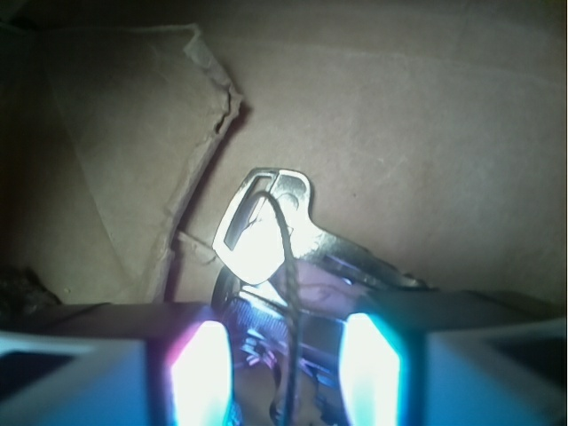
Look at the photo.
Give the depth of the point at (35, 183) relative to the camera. 94 millimeters
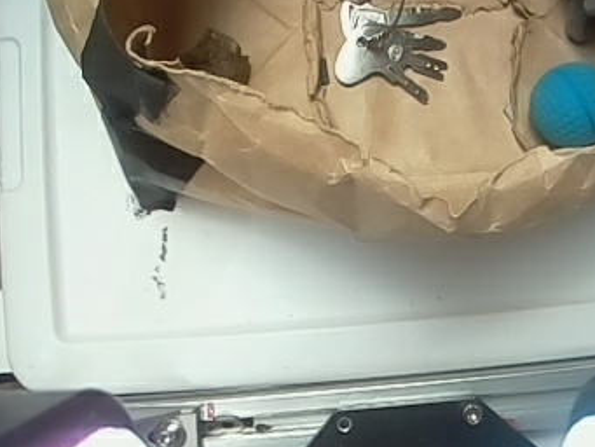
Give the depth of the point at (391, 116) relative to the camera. 290 millimeters
